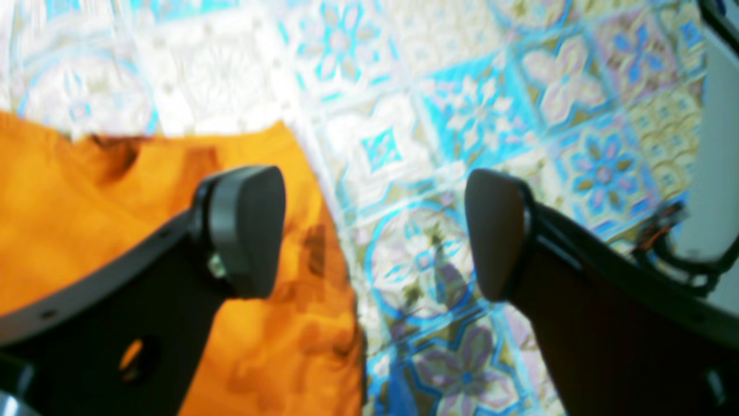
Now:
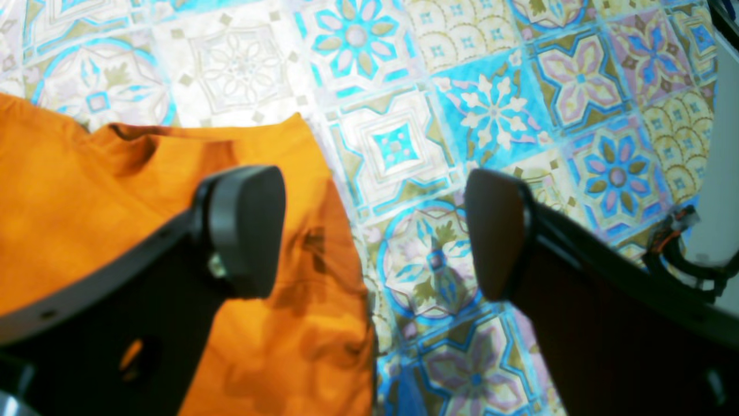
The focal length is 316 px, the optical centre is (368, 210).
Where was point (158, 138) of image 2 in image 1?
[139, 146]
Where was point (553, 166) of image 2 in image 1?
[540, 165]
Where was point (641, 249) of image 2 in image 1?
[630, 246]
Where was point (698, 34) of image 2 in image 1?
[686, 31]
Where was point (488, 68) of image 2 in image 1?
[472, 70]
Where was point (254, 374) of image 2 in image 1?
[240, 381]
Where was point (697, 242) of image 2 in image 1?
[688, 237]
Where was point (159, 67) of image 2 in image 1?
[140, 76]
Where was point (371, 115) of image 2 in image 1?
[356, 119]
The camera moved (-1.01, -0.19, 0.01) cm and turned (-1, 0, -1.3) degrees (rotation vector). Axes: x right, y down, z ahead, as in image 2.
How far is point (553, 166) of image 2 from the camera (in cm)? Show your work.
Same point in image 1: (540, 165)
Lens distortion: small
Corrected for the turn = (540, 165) rotated by (1, 0, 1.3) degrees = (541, 163)
Parallax in x = 541 - 553 = -12 px
Pixels from centre = 541 - 368 = 173 px
Depth = (focal length * move right - pixels from centre * move ahead) / parallax = (316 * (-1.01) - 173 * 0.01) / (-12) = (-319.16 - 1.73) / (-12) = -320.89 / (-12) = 26.7 cm
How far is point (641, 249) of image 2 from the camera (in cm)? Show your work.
Same point in image 1: (630, 246)
Lens distortion: small
Corrected for the turn = (630, 246) rotated by (1, 0, 1.3) degrees = (629, 246)
Parallax in x = 629 - 641 = -12 px
Pixels from centre = 629 - 368 = 261 px
Depth = (focal length * move right - pixels from centre * move ahead) / parallax = (316 * (-1.01) - 261 * 0.01) / (-12) = (-319.16 - 2.61) / (-12) = -321.77 / (-12) = 26.8 cm
